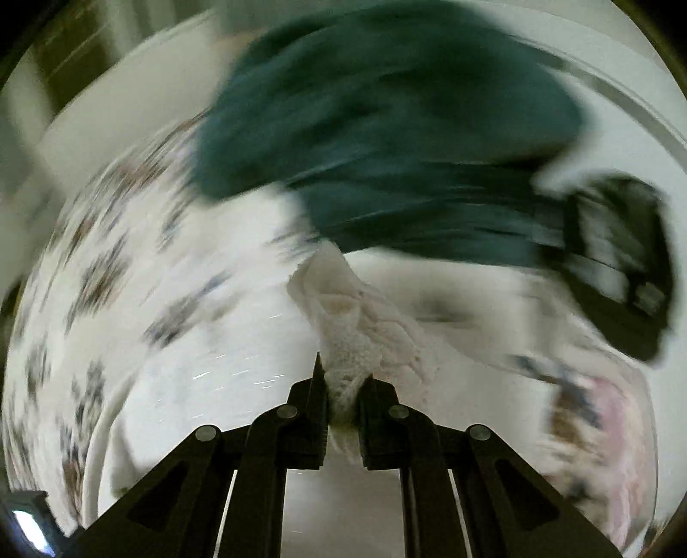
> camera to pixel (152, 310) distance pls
about 0.305 metres
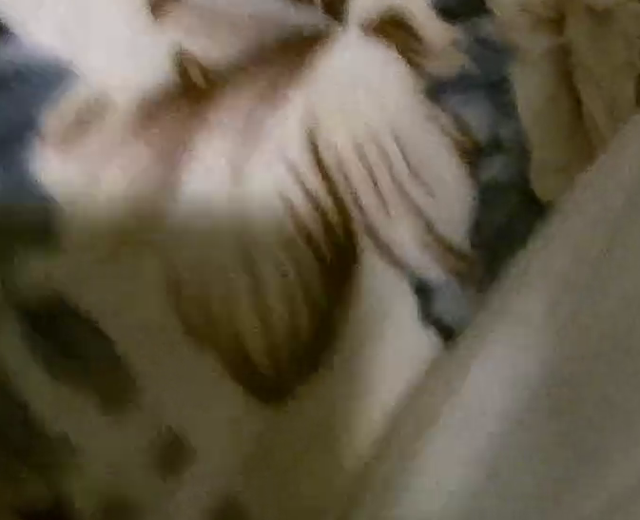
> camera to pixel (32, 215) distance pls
about 0.103 metres
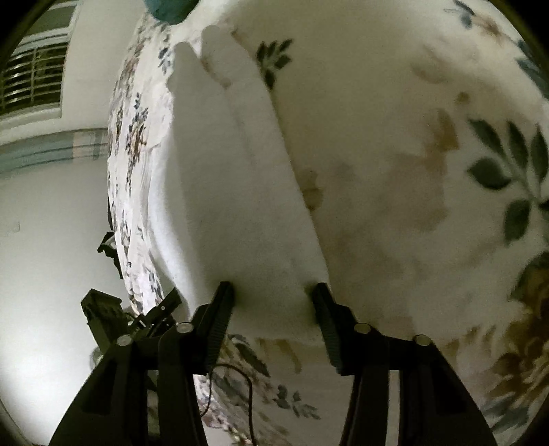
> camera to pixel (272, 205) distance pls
about 0.126 metres
